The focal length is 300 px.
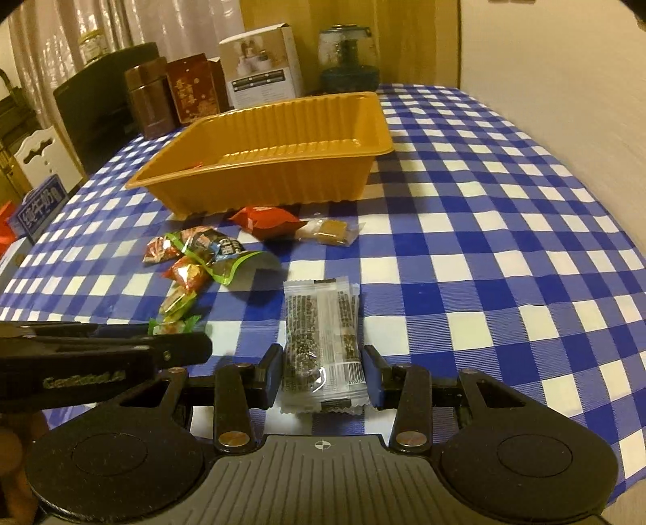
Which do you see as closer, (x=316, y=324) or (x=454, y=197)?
(x=316, y=324)

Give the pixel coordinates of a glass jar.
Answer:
(349,55)

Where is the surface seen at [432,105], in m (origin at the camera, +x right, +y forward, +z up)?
(0.215, 0.491, 0.339)

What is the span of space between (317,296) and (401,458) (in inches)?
4.51

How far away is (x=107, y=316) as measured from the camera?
0.731ft

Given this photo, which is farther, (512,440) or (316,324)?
(316,324)

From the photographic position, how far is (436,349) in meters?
0.169

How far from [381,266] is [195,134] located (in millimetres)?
336

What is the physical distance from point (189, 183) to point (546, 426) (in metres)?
0.307

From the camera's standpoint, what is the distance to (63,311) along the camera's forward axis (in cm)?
23.3

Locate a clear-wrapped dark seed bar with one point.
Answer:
(320,343)

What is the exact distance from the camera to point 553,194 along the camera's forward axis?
0.264 m

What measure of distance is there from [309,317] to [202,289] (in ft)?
0.393

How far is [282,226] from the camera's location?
0.240 m

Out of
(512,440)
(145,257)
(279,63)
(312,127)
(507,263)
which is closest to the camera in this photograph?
(512,440)

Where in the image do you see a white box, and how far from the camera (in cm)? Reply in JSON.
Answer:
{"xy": [263, 72], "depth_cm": 48.0}

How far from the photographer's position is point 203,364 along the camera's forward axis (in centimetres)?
18.2

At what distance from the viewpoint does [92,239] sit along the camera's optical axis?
0.319m

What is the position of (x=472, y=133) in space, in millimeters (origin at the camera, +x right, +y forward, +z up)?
(233, 387, 226)

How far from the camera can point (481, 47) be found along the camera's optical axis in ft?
1.410
